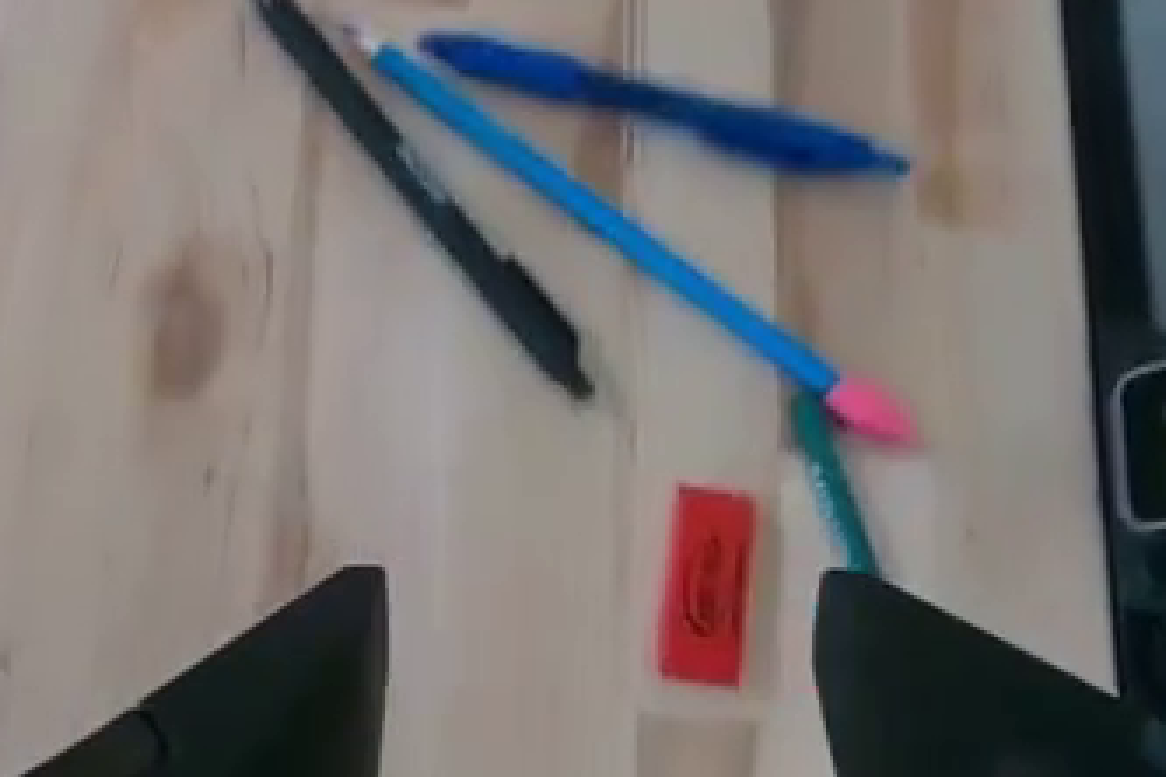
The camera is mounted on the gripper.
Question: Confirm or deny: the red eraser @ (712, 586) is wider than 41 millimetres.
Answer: no

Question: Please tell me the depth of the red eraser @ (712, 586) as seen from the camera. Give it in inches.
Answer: about 11.4 inches

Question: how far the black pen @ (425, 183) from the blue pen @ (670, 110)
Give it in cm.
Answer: about 7.3 centimetres

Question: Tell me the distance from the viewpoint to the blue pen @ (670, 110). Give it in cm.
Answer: about 31.3 centimetres

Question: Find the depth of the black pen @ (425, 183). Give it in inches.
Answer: about 11.7 inches

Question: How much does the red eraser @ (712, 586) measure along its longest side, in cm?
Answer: about 5.1 centimetres

